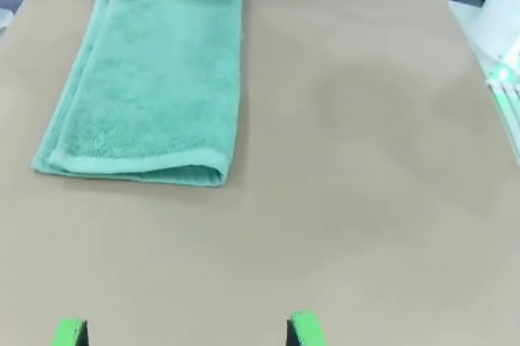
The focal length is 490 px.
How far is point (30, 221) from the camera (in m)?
0.400
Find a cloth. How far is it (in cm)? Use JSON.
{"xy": [146, 111], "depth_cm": 46.9}
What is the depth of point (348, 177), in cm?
42.3
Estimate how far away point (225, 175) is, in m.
0.414
